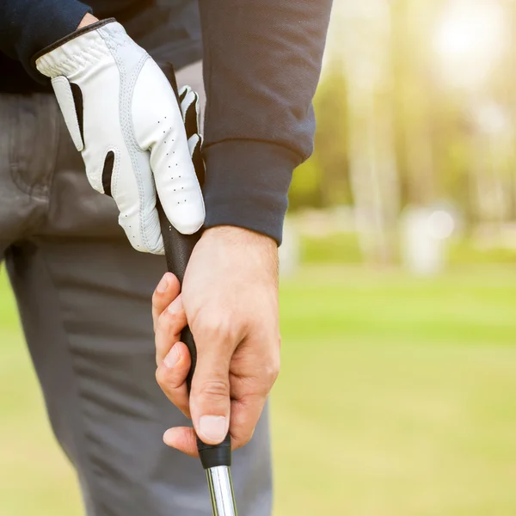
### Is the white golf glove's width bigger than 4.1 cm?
Yes

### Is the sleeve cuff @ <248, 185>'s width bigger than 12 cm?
No

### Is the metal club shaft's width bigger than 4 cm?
No

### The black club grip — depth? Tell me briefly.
81.0 cm, roughly.

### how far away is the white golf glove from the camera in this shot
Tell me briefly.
Looks like 80.9 cm.

